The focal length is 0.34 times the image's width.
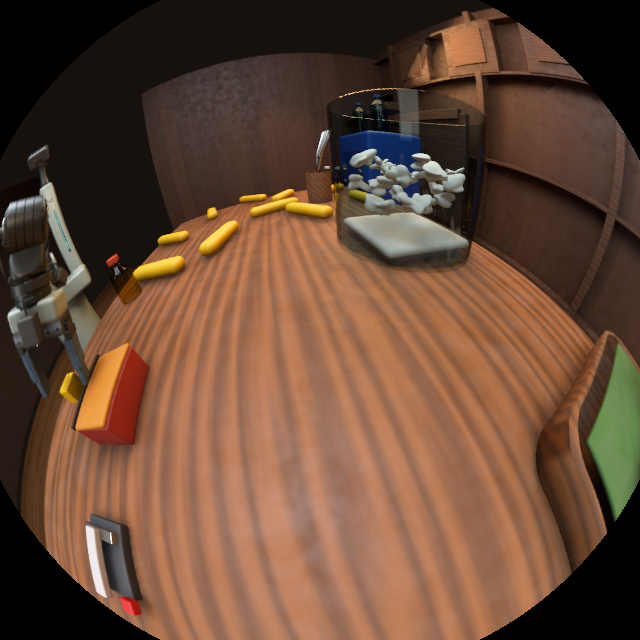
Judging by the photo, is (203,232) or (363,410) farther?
(203,232)

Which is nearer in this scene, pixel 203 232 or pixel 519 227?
pixel 203 232

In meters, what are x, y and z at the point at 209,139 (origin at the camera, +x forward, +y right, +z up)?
(1.331, -1.040, 1.699)

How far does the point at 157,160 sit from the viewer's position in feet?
4.114

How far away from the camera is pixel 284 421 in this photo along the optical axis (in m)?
0.194

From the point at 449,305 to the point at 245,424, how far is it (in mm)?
322

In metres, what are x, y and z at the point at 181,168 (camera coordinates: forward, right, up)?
(1.418, -1.344, 1.470)

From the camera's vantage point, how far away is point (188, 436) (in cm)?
18.0

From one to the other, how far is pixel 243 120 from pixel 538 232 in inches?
97.67

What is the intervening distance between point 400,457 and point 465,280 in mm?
338

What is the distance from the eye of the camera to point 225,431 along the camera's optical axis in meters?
0.187

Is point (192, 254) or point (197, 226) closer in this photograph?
point (192, 254)

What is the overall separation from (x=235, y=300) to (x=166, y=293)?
22.2 centimetres

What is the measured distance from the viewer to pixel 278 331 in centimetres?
28.8

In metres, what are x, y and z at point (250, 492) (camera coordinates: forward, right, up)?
(0.141, -0.062, -0.153)

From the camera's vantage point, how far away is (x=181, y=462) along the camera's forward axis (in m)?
0.157

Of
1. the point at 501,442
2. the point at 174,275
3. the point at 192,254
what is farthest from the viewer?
the point at 192,254

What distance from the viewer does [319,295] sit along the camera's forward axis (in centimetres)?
33.9

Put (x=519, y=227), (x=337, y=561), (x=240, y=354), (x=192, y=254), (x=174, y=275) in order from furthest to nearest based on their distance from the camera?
(x=519, y=227)
(x=192, y=254)
(x=174, y=275)
(x=240, y=354)
(x=337, y=561)

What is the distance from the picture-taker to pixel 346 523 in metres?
0.118

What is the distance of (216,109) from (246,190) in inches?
37.76

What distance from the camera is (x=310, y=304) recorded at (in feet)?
1.063

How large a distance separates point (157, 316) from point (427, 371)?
1.552 ft
